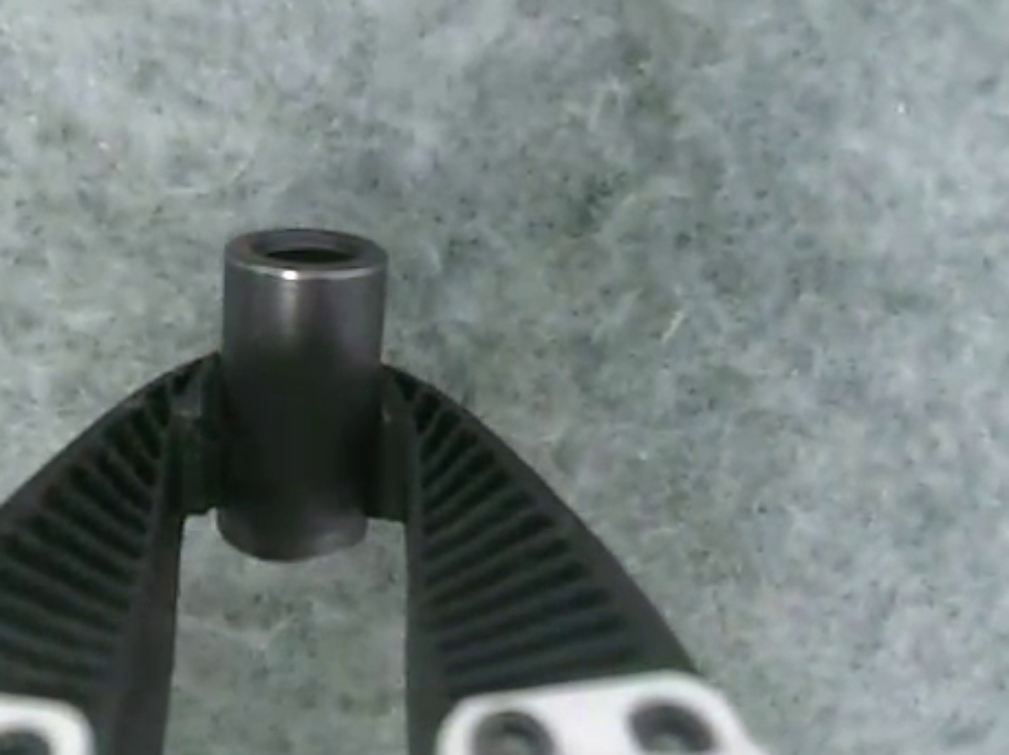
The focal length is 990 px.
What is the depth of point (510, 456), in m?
0.107
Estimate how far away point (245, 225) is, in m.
0.135
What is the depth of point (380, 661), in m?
0.140
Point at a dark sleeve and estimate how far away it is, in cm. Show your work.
Position in the image: (300, 331)
Edges: (296, 561), (306, 231)
Span in pixels = √((306 - 296)² + (561 - 231)²) = 330 px
Physical span ≈ 3.9 cm
Depth = focal length × physical span / span in pixels = 990 × 3.9 / 330 = 11.7 cm
